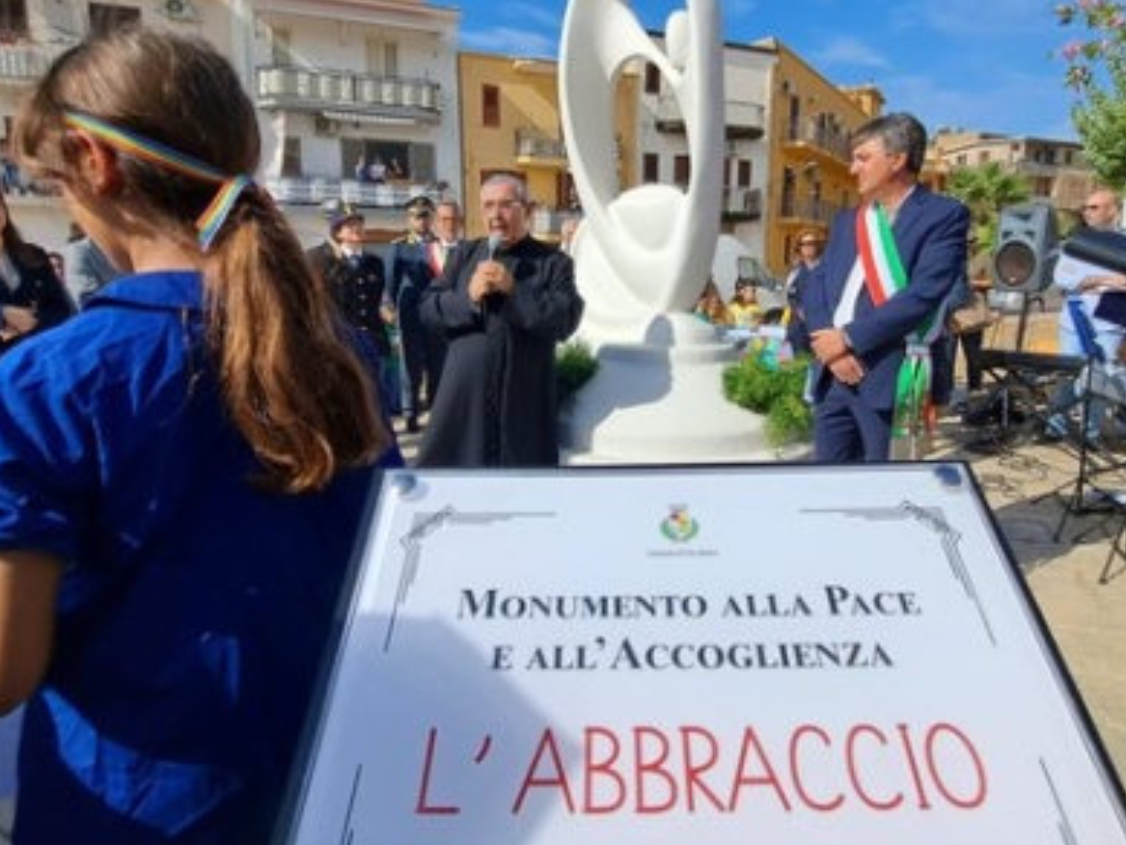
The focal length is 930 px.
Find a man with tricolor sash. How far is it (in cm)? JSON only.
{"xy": [881, 296], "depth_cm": 282.5}
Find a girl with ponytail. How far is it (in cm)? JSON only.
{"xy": [154, 531], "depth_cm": 106.1}
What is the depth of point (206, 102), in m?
1.150
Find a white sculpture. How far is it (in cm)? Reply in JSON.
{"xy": [646, 218], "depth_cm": 467.0}
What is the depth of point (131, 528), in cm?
105.0
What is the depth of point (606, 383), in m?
4.188
